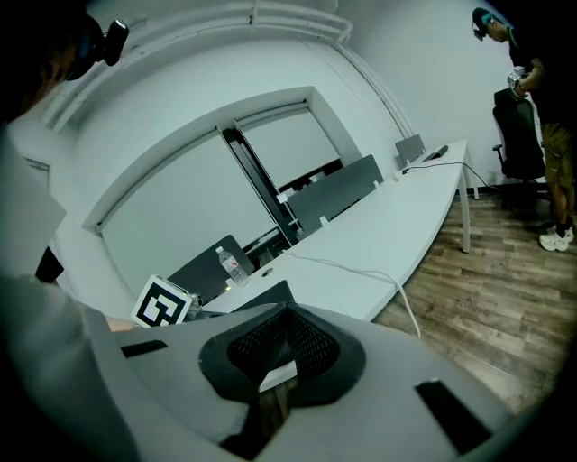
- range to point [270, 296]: 442 millimetres.
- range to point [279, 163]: 984 millimetres.
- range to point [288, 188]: 1027 millimetres.
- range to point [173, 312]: 124 millimetres.
